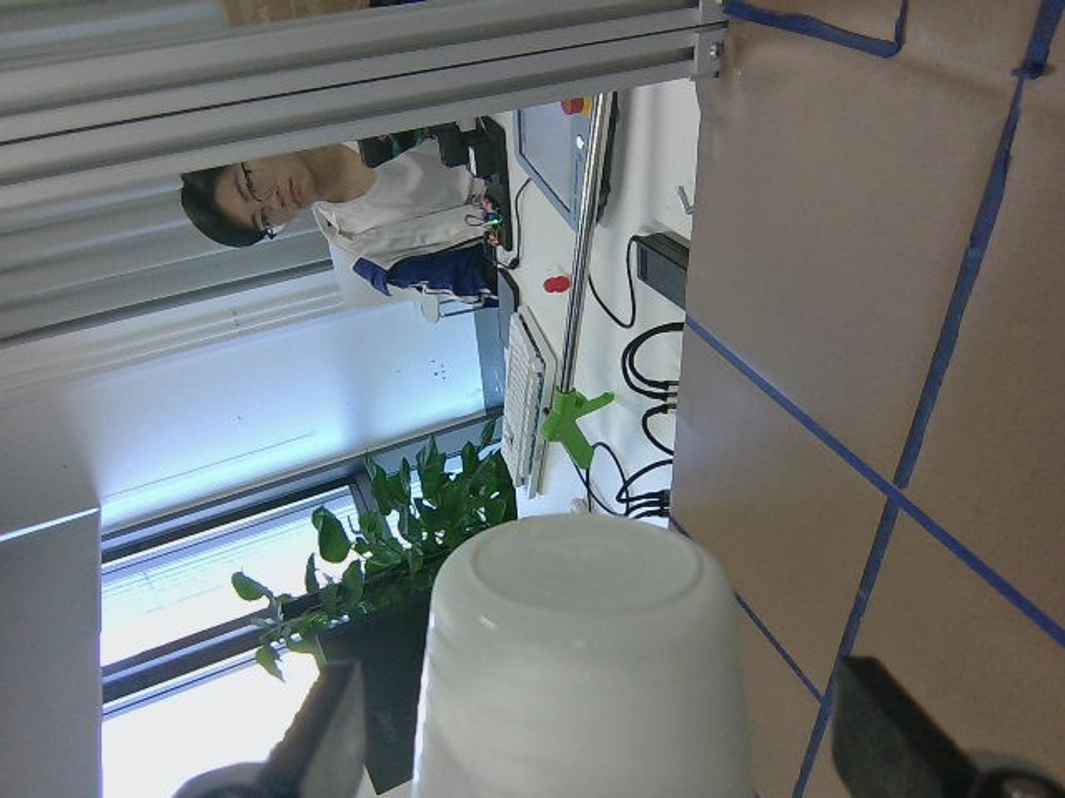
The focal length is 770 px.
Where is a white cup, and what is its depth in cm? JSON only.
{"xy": [583, 672], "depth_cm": 12.3}
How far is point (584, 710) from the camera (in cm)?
12.1
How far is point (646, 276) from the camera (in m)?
0.795
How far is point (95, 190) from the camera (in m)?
0.392
